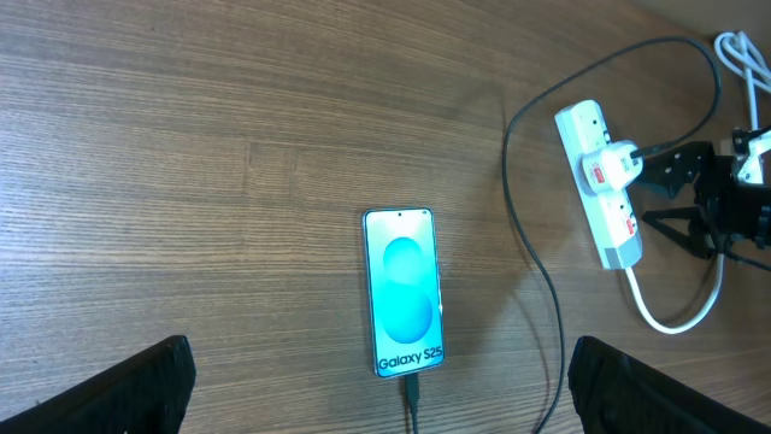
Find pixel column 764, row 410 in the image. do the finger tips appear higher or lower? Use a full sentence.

In the image, the finger tips appear higher than pixel column 764, row 410.

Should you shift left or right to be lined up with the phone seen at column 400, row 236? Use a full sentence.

Relative to the gripper, the phone is on the right.

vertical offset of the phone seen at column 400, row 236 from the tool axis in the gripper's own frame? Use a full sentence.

The gripper's vertical error to the phone seen at column 400, row 236, expressed in its own frame, is 10.0 centimetres down.

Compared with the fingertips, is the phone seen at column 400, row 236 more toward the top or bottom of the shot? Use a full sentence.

The phone seen at column 400, row 236 is nearer the top of the shot than the fingertips.

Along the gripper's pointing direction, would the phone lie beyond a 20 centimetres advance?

Yep.

